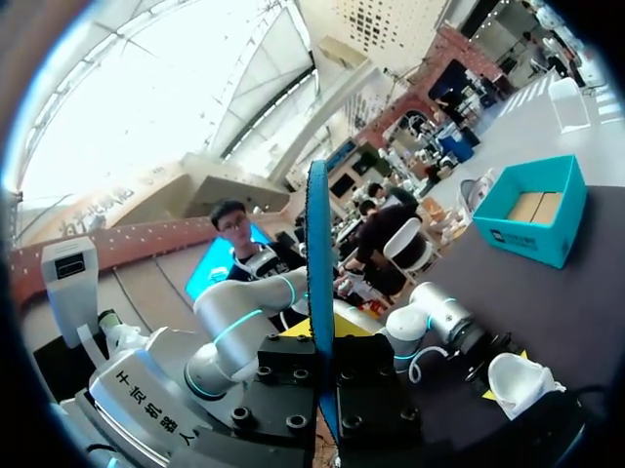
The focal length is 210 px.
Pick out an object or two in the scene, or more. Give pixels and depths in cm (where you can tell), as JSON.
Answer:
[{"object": "insole", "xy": [317, 243], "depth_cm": 7.8}, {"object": "shoe", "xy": [519, 381]}]

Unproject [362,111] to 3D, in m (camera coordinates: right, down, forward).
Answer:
(1.242, -4.475, 6.111)

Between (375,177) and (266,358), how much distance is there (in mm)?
7109

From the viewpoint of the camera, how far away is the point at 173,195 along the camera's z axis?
12.754 feet

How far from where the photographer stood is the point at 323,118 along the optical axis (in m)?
6.324

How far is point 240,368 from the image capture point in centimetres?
28.4

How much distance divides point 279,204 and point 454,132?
6.313m

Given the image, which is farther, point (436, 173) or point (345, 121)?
point (345, 121)

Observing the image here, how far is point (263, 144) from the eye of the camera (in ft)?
22.580

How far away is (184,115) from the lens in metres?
3.458

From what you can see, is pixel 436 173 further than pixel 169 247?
Yes

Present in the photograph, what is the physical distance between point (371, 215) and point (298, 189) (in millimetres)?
5916

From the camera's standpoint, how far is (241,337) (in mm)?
299

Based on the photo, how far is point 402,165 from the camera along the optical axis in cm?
468.5

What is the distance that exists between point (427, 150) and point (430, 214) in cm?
305.5

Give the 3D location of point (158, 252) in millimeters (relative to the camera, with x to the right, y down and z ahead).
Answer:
(-2534, 187, 2327)

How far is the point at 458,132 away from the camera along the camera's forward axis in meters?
3.421

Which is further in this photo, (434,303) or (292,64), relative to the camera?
(292,64)
